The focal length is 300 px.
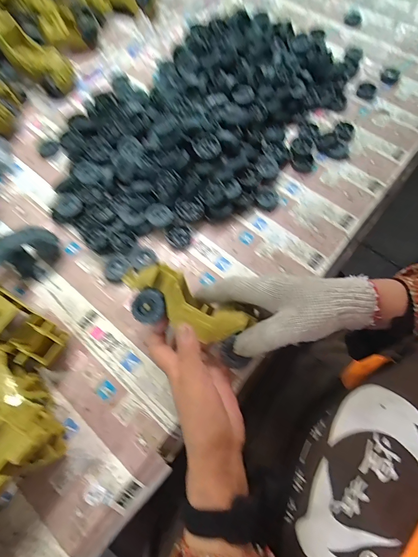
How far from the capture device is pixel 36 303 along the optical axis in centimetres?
41.5

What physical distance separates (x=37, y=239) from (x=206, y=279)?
0.781ft

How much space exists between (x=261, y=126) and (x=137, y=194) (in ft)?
0.82

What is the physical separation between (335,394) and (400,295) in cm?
18.9

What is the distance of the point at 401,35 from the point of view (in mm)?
604

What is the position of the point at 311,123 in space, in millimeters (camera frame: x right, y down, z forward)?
(188, -286, 547)

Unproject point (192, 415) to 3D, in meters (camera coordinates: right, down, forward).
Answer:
(-0.015, 0.122, 0.263)

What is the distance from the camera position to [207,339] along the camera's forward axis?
0.33 m

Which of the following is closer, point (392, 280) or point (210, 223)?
point (392, 280)

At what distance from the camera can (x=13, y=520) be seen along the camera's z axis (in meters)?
0.33

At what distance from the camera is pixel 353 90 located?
0.58 m

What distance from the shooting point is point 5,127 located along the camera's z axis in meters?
0.50

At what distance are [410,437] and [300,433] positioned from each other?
0.19 metres

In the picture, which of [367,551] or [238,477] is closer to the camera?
[367,551]

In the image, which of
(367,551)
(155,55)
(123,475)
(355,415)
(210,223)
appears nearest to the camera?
(367,551)

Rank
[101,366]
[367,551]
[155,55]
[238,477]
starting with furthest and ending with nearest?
[155,55] > [101,366] > [238,477] > [367,551]

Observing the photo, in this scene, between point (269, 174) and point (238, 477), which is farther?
point (269, 174)

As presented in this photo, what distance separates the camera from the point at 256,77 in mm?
522

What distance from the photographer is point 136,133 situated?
0.50 metres

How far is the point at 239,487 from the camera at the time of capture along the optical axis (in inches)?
10.59

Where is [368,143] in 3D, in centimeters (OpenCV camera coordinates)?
(29.0, -24.5, 53.8)

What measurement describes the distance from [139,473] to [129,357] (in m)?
0.13

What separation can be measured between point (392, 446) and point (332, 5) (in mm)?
877
